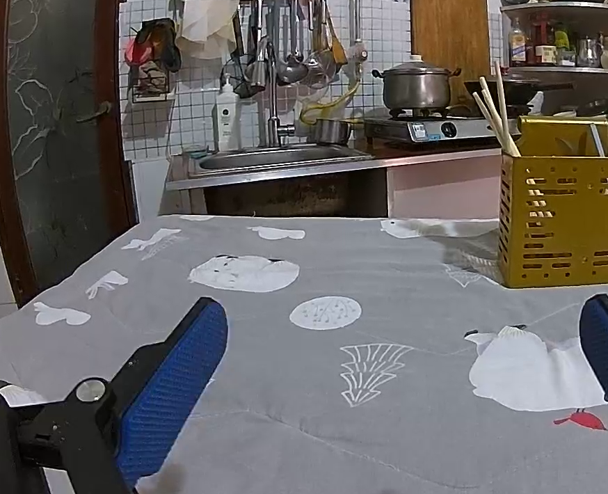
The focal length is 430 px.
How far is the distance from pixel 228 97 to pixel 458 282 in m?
1.310

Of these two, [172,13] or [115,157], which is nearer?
[172,13]

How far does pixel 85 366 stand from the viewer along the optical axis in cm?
29.5

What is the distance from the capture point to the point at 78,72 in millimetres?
1390

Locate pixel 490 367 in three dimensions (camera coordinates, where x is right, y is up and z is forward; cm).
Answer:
(12.5, -8.8, 27.3)

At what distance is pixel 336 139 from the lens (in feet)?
5.122

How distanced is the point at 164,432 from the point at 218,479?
0.146m

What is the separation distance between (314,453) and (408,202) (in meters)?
1.128

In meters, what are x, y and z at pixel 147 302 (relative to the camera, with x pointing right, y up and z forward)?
(-0.155, -0.057, 0.402)

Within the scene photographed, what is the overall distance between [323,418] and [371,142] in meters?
1.403

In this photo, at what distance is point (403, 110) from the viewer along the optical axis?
4.601 ft

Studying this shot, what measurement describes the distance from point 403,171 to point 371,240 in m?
0.761

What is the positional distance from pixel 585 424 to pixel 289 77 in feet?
4.913

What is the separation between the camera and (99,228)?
1.596 metres

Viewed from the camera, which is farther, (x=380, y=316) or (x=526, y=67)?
(x=526, y=67)

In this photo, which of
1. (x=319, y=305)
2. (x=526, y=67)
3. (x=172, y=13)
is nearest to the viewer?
(x=319, y=305)

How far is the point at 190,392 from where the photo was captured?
10.1cm

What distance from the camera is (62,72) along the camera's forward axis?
1374mm

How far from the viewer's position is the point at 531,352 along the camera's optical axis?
27.9 cm

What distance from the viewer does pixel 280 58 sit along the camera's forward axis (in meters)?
1.504

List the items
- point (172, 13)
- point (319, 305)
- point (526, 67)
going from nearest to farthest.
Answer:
point (319, 305), point (172, 13), point (526, 67)

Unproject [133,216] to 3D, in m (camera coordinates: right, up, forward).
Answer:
(-0.681, 0.099, 1.607)

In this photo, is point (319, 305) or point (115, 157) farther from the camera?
point (115, 157)
